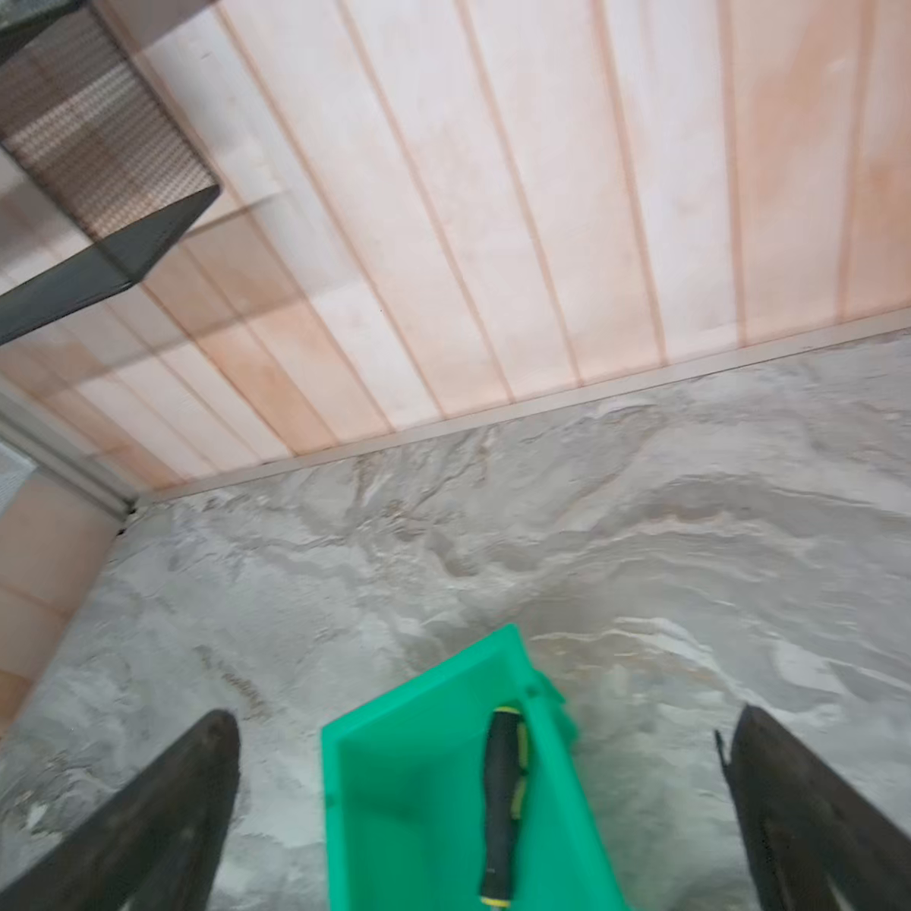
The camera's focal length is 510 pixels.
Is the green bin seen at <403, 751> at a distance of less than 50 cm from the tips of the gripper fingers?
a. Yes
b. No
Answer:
a
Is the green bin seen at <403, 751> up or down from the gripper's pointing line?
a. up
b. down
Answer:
b
